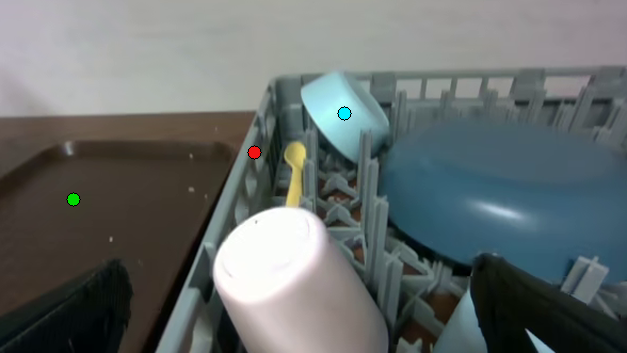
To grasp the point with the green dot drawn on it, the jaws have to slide left.
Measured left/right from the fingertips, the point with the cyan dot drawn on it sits 0.051m to the right.
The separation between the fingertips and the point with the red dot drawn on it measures 0.225m.
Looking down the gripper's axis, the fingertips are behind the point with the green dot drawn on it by 0.284m.
